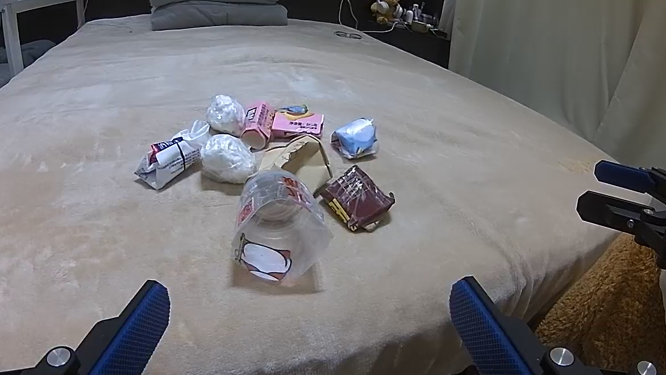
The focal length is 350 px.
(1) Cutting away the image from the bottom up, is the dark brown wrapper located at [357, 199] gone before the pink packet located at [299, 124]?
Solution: yes
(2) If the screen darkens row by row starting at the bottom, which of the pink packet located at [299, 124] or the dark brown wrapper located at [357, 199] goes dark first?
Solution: the dark brown wrapper
